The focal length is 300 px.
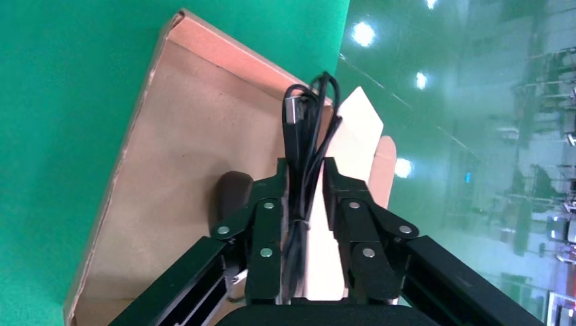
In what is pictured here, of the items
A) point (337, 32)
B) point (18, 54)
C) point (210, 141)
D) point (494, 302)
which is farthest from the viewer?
point (337, 32)

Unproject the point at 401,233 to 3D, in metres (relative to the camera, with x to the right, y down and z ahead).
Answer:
(0.037, 0.022, 0.097)

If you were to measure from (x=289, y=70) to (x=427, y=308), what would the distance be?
30.1 cm

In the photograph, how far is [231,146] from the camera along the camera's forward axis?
0.300m

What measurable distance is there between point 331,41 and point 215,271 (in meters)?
0.362

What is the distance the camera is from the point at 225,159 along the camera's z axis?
297mm

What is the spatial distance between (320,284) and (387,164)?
8.89 inches

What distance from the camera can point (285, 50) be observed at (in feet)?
1.111

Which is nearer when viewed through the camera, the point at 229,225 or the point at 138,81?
the point at 229,225

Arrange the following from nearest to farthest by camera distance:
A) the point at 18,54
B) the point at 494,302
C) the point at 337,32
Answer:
1. the point at 494,302
2. the point at 18,54
3. the point at 337,32

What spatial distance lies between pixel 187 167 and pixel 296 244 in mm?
171

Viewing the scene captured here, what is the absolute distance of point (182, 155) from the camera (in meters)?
0.269

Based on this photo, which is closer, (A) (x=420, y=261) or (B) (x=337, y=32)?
(A) (x=420, y=261)

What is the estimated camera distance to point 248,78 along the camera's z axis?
29.9 cm

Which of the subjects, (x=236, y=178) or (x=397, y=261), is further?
(x=236, y=178)

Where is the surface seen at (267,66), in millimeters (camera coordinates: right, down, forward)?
(-20, -92, 272)

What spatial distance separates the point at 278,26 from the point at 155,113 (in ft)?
0.560

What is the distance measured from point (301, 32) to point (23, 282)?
0.346 metres

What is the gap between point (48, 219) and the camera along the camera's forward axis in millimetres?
210

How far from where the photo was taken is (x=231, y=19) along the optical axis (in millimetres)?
294

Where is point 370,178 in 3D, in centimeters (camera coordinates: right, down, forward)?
(12.4, 1.8, 45.6)

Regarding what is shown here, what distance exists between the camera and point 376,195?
46.9 cm

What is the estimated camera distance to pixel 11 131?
0.196 meters
